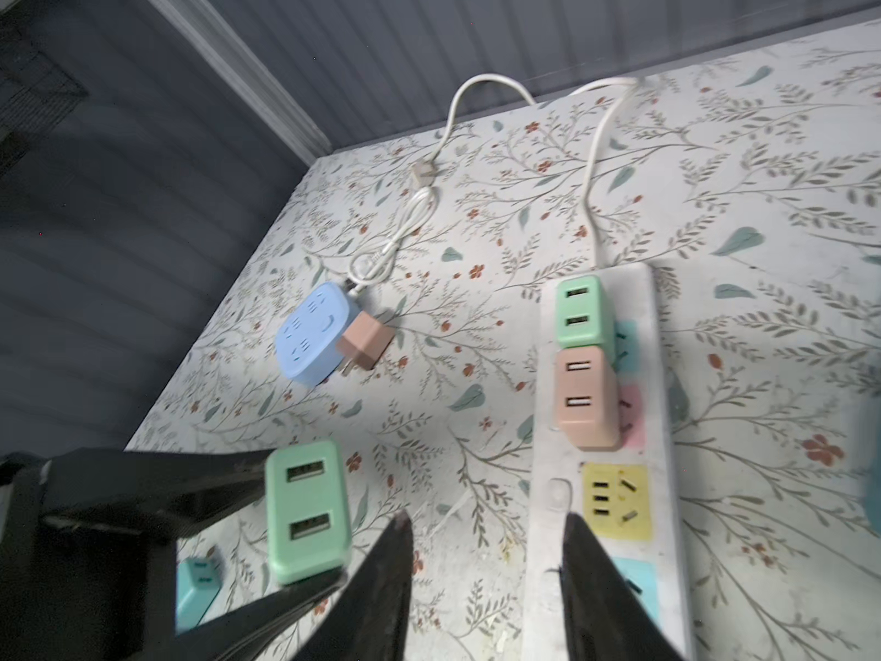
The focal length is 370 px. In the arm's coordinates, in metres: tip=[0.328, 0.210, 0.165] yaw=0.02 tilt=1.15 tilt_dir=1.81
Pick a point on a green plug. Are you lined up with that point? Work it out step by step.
Green plug: pixel (585, 324)
Where the gripper would land if lowered vertically: (607, 574)
Error right in the picture ≈ 0.024 m, ignoring height (the point only appears left of the landing spot because of the viewpoint)
Error up in the picture ≈ 0.101 m
Picture right, in the arm's axes = (cos(yaw), sin(yaw)) = (cos(0.02), sin(0.02)) = (1.000, 0.020)
Picture up, in the arm's axes = (-sin(yaw), cos(yaw)) = (-0.020, 1.000)
Move = error right × picture right + error up × picture up = 0.024 × (1.000, 0.020) + 0.101 × (-0.020, 1.000) = (0.022, 0.101) m
Goal = tip + move = (0.328, 0.210) + (0.022, 0.101) = (0.350, 0.311) m
Length of the move = √(0.022² + 0.101²) = 0.103 m
Lined up (within 0.02 m)? 0.103 ≥ 0.02, so no
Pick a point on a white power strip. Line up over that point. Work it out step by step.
White power strip: pixel (654, 563)
Where the gripper would land if lowered vertically: (607, 574)
Error right in the picture ≈ 0.028 m
Error up in the picture ≈ 0.001 m
Picture right, in the arm's axes = (cos(yaw), sin(yaw)) = (cos(0.02), sin(0.02)) = (1.000, 0.020)
Picture up, in the arm's axes = (-sin(yaw), cos(yaw)) = (-0.020, 1.000)
Move = error right × picture right + error up × picture up = 0.028 × (1.000, 0.020) + 0.001 × (-0.020, 1.000) = (0.028, 0.002) m
Goal = tip + move = (0.328, 0.210) + (0.028, 0.002) = (0.356, 0.212) m
Length of the move = √(0.028² + 0.002²) = 0.028 m
Already lined up (within 0.02 m)? 0.028 ≥ 0.02, so no
